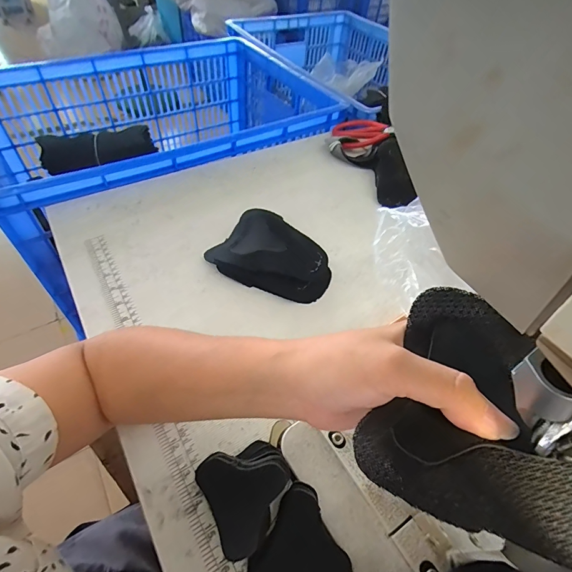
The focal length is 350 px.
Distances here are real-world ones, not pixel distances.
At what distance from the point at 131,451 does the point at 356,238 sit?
382mm

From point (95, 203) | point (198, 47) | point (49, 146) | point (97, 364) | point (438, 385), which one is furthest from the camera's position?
point (198, 47)

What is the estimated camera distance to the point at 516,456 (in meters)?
0.148

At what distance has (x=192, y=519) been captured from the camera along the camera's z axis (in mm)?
287

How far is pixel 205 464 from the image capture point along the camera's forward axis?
11.65 inches

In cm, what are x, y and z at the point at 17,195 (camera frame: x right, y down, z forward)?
(-37.0, -12.4, 48.9)

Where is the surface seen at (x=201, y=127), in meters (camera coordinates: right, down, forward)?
(-0.268, -0.504, 1.125)

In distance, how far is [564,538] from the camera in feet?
0.429

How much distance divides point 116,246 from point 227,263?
164 mm

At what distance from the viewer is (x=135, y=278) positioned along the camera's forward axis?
17.74 inches

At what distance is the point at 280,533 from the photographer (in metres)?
0.275

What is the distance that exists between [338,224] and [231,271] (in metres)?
0.191

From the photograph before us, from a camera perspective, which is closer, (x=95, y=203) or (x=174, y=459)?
(x=174, y=459)

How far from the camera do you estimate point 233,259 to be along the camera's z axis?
0.442 m

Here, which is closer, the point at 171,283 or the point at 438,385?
the point at 438,385

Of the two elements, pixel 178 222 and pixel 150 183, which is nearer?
pixel 178 222

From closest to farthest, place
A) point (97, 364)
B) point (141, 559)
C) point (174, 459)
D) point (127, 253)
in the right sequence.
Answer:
point (97, 364) < point (174, 459) < point (141, 559) < point (127, 253)

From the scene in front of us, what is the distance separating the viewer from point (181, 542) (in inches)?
10.87

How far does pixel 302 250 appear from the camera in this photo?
1.517 ft

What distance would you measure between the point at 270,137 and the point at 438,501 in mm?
671

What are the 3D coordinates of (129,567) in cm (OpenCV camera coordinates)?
(-16.7, 30.0, 37.8)

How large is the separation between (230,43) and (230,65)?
0.054 meters

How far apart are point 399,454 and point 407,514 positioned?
17.3cm
